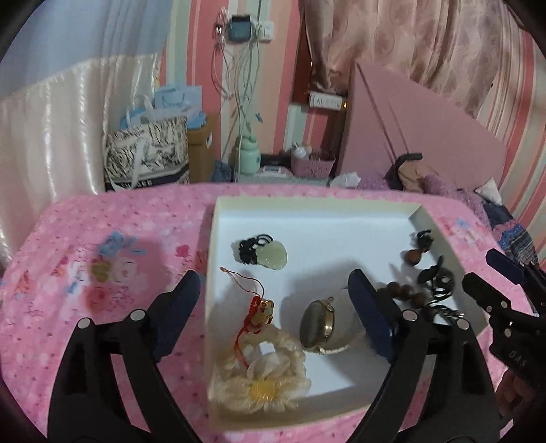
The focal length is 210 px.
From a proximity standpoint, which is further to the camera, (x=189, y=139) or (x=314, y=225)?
(x=189, y=139)

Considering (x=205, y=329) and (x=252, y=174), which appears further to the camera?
(x=252, y=174)

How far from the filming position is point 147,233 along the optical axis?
0.724 ft

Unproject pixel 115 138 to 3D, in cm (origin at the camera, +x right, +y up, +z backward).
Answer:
(-38.9, 19.6, -38.7)

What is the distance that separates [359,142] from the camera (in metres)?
0.803

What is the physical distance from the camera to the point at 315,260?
232 mm

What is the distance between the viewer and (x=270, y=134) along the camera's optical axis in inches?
34.90

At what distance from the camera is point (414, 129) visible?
79.8 centimetres

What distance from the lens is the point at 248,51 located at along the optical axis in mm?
625

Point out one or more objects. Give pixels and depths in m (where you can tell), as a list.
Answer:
- cream flower hair tie (263, 382)
- patterned tote bag (147, 157): 0.450 m
- red-cord charm (261, 312)
- white tray (307, 218): 0.278 m
- watch (319, 327): 0.141 m
- green bottle (249, 158): 0.858 m

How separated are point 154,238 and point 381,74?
98.3cm

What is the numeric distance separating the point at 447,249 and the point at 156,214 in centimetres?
41.5

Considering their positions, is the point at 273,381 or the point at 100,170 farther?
the point at 100,170

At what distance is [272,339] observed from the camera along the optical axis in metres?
0.141

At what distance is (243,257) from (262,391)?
132 mm

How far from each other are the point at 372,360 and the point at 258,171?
84.7 centimetres

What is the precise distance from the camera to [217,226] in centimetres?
23.7

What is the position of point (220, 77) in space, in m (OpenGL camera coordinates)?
(-0.207, 0.558, -0.689)
